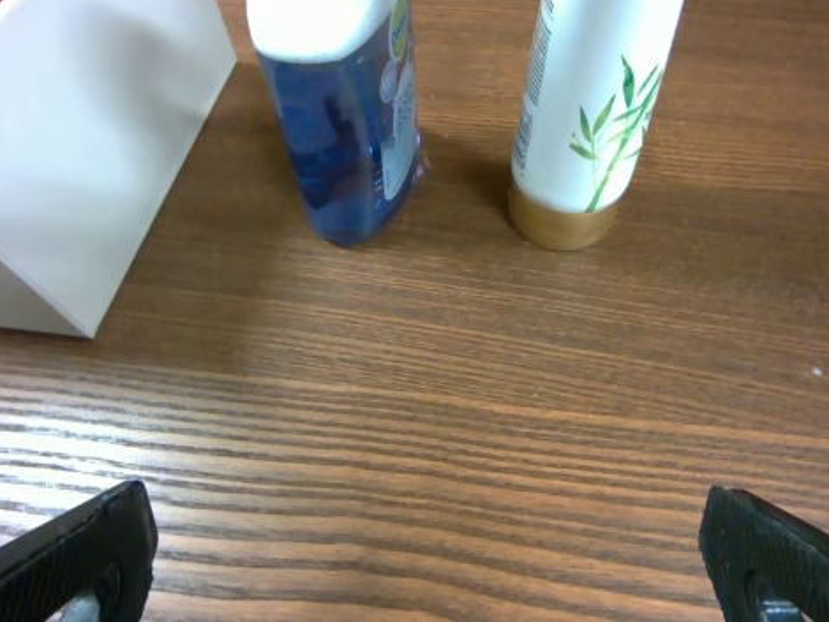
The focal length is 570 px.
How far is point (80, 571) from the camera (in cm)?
7.4
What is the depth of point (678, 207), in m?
0.262
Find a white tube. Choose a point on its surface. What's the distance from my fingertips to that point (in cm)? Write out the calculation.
Where the fingertips would meet: pixel (441, 512), depth ≈ 9.5 cm
White tube: pixel (590, 103), depth ≈ 18.7 cm
Ahead = object depth - fingertip depth = 18.7 - 9.5 = 9.2 cm
Right of the fingertips ≈ 4.8 cm
Down from the fingertips ≈ -10.0 cm
Straight-line distance = sqrt(ahead^2 + right^2 + down^2) = sqrt(9.2^2 + 4.8^2 + (-10.0)^2) = 14.4 cm
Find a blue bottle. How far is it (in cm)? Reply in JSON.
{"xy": [346, 110], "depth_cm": 19.0}
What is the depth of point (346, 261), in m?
0.250
